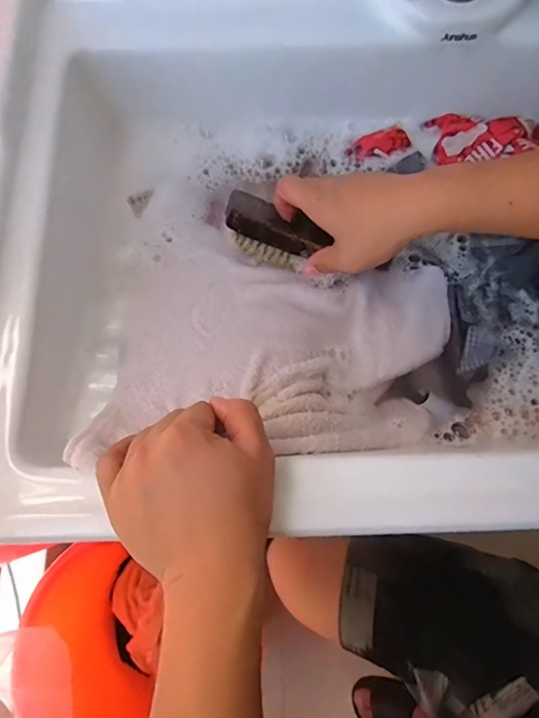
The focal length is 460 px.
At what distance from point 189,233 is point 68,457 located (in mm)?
255

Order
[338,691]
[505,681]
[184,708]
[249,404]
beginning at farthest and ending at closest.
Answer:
1. [338,691]
2. [505,681]
3. [249,404]
4. [184,708]

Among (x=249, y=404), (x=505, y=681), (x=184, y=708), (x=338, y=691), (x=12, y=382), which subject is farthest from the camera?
(x=338, y=691)

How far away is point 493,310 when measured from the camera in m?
0.437

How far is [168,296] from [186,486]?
217 millimetres

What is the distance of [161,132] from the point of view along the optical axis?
49.1 cm

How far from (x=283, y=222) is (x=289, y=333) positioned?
0.116m

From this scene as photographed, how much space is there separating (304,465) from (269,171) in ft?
1.075

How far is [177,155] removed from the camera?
0.496 metres

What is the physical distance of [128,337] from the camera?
40.6 centimetres

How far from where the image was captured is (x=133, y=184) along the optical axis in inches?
18.73

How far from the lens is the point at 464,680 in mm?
432

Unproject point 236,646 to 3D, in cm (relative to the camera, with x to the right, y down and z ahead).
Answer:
(-1.7, 15.0, 23.8)

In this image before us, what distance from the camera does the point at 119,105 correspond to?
1.523 feet

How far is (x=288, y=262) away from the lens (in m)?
0.455

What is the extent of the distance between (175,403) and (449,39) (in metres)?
0.410

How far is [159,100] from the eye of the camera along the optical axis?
48.7 cm

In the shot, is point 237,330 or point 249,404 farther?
point 237,330

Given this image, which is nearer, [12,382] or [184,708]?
[184,708]

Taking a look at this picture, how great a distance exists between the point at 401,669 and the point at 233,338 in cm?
37.0

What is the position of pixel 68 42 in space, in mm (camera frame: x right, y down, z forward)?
(-195, -308, 444)

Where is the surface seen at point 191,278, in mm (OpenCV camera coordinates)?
(-75, -78, 442)
